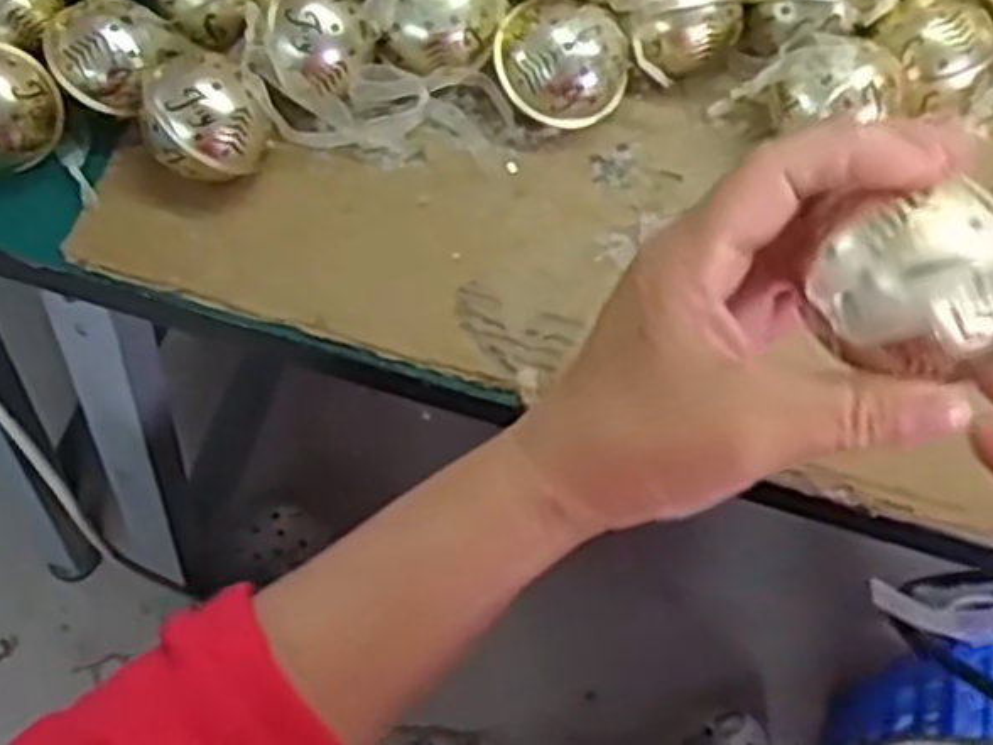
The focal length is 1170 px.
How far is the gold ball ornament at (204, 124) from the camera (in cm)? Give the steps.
Endpoints: (137, 124), (270, 124)
True span ≈ 5.8 cm
Span in pixels = 270 - 137 = 133 px
Depth = focal length * true span / span in pixels = 1170 * 5.8 / 133 = 51.0 cm
